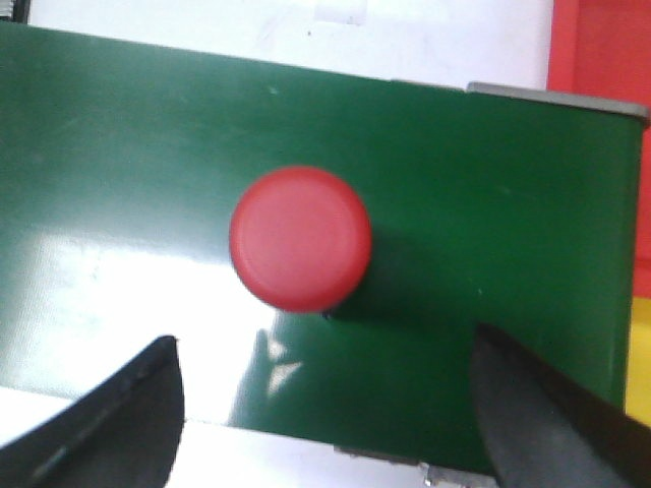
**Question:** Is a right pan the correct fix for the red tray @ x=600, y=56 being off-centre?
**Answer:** yes

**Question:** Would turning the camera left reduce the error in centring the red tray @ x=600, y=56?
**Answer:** no

